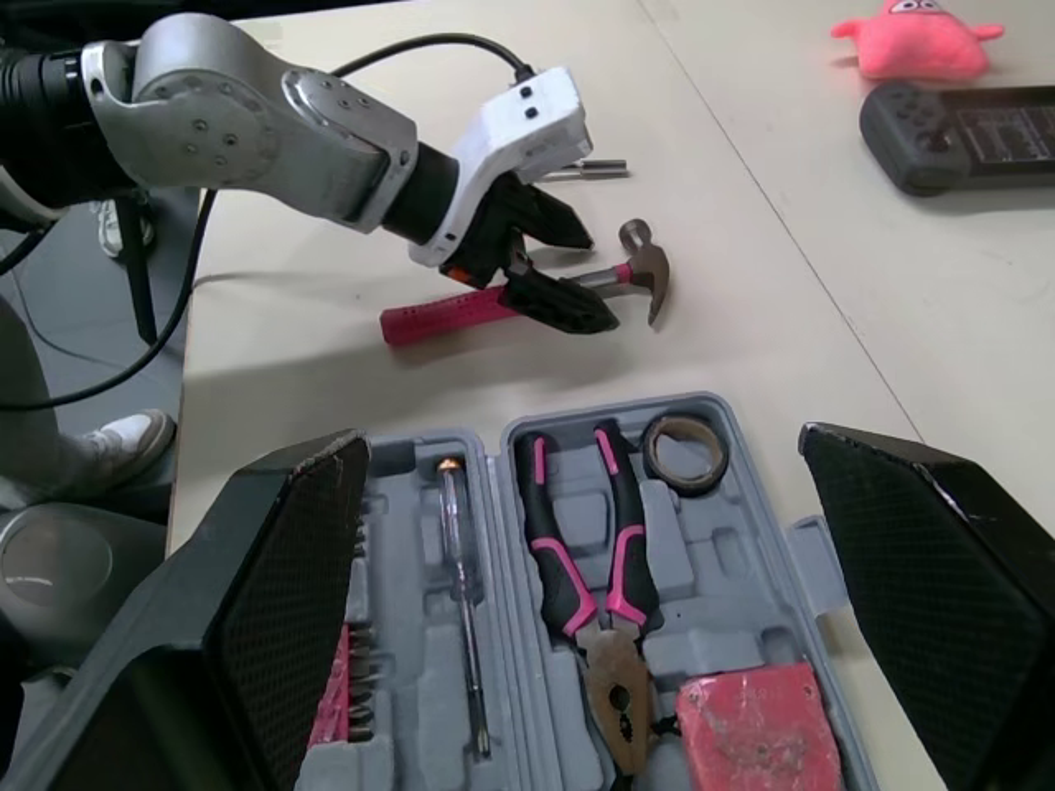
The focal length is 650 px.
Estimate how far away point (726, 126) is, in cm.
49.2
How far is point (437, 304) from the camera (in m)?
0.38
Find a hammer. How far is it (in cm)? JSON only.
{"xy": [419, 322], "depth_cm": 37.6}
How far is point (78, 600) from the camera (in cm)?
37.3
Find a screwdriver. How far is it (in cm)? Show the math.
Position in the image: (459, 539)
Edges: (452, 458), (474, 754)
Size in the image = √((474 - 452)² + (754 - 458)²) = 297 px
Physical size ≈ 13.0 cm
Distance from the camera = focal length · physical size / size in the image = 650 · 13.0 / 297 = 28.5 cm
